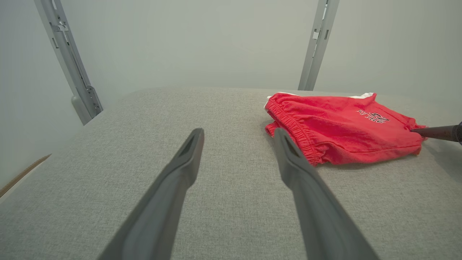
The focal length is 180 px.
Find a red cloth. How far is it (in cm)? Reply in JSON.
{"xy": [345, 130], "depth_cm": 24.5}
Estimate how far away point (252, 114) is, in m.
0.357
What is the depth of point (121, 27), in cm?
67.0
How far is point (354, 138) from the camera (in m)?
0.243
